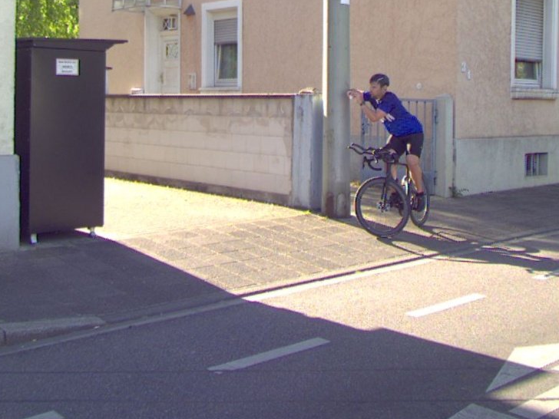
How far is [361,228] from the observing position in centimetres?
904

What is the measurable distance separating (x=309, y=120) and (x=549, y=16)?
7.00 meters

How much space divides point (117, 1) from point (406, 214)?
12.4 meters

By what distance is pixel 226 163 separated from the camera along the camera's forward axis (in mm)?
11186

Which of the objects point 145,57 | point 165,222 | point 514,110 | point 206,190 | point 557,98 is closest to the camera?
point 165,222

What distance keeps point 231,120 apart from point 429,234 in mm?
3382

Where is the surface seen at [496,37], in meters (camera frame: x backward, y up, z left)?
(-13.04, 2.79, -3.63)

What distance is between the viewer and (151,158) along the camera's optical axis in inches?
491

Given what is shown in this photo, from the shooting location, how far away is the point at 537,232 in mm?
9878

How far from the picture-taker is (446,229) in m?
9.47

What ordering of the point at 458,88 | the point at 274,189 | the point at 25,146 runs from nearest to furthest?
1. the point at 25,146
2. the point at 274,189
3. the point at 458,88

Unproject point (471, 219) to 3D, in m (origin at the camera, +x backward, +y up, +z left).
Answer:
(-10.28, -0.10, -2.45)

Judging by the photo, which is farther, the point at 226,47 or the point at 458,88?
the point at 226,47

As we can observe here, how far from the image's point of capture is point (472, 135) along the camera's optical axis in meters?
12.6

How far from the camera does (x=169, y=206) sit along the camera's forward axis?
32.1ft

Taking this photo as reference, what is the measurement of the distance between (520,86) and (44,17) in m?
20.5

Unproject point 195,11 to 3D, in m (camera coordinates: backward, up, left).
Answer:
(-16.65, 4.24, 1.89)

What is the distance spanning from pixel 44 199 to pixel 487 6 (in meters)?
8.47

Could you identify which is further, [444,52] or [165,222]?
[444,52]

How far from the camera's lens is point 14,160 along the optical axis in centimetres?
698

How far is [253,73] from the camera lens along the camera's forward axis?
15.5 m

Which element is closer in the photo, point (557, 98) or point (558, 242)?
point (558, 242)

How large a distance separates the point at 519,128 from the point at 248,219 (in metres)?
6.76
